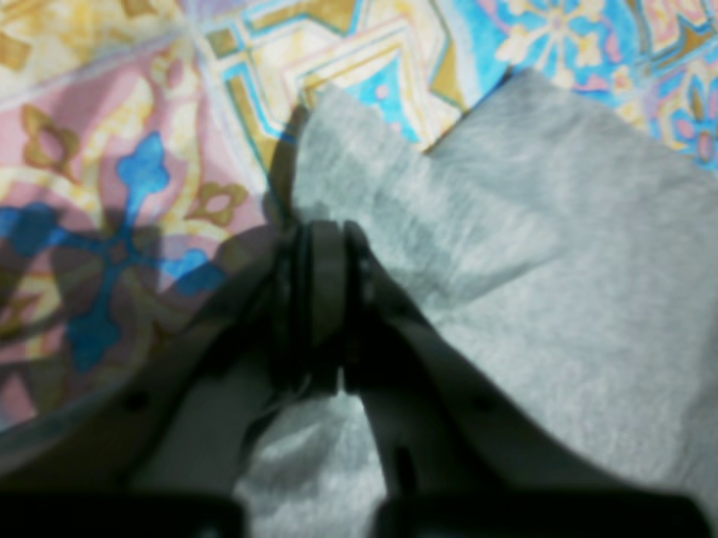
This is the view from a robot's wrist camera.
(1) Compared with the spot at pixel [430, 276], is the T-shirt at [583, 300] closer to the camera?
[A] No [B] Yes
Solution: [A]
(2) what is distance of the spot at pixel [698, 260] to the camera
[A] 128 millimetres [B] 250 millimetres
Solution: [B]
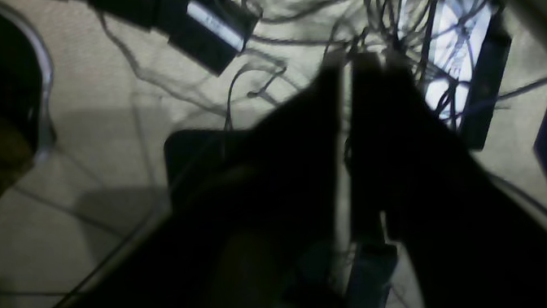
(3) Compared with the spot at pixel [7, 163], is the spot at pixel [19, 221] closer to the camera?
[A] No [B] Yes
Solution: [A]
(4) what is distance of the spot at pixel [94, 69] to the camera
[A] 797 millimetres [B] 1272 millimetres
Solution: [A]
